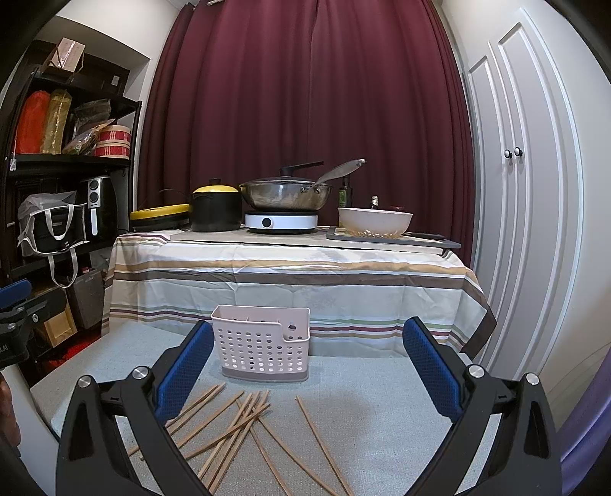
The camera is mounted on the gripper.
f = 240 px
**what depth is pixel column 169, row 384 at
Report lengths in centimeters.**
The depth is 6.5 centimeters.

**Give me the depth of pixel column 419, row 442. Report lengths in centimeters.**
Approximately 25.7 centimeters.

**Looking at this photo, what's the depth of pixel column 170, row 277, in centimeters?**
Roughly 65.0 centimeters from the viewpoint.

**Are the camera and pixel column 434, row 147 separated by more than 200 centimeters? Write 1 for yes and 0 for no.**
0

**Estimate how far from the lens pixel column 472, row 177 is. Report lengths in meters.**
Looks like 0.800 meters.

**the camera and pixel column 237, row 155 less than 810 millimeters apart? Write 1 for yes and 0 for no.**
0

